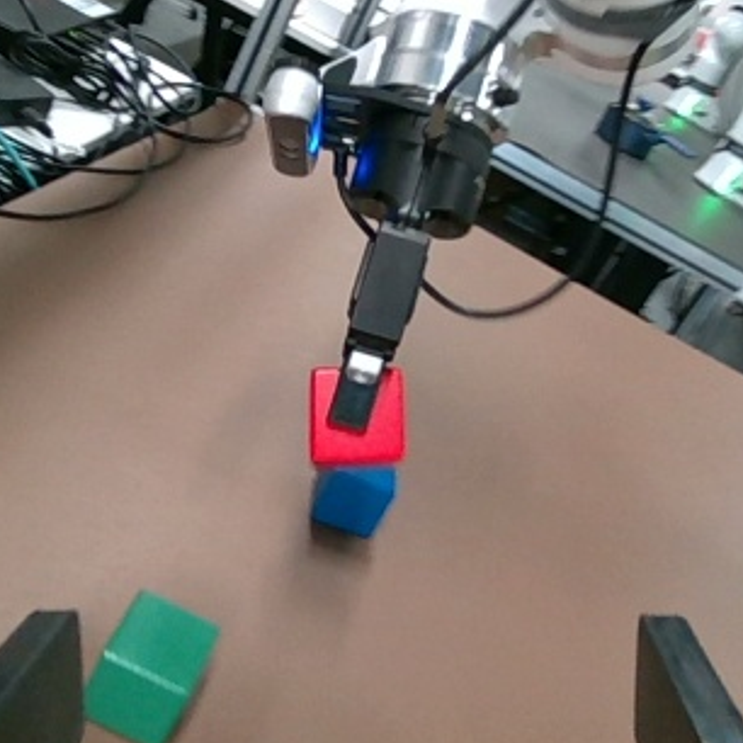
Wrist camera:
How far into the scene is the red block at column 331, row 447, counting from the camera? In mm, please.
I'd estimate 577 mm.
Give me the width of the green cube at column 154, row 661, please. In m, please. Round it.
roughly 0.05 m
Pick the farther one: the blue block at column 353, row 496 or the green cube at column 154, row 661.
That would be the blue block.
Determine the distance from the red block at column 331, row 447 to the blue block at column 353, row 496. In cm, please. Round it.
I get 14 cm.
